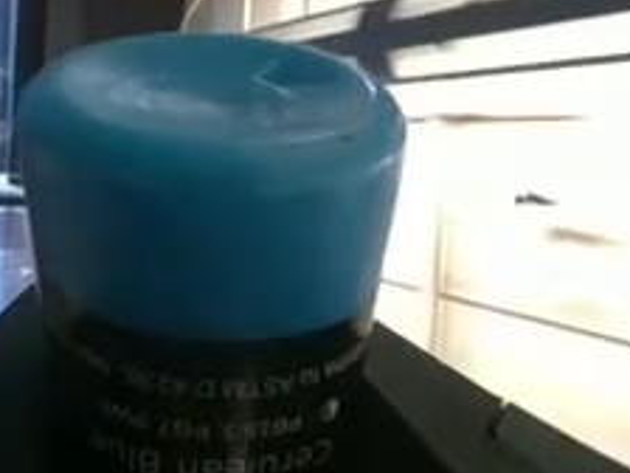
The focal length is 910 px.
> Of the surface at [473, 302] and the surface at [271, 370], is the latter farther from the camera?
no
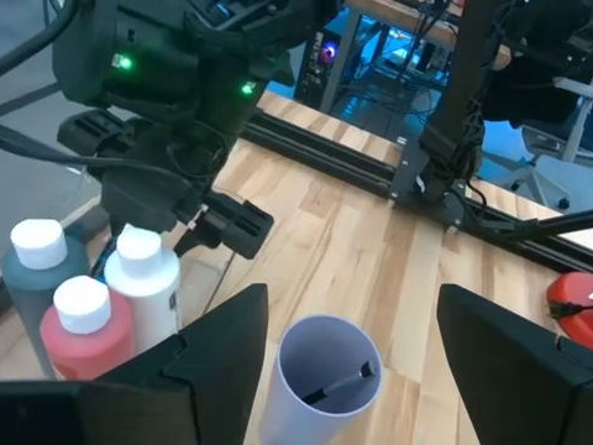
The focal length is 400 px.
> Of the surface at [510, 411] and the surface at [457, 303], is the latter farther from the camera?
yes
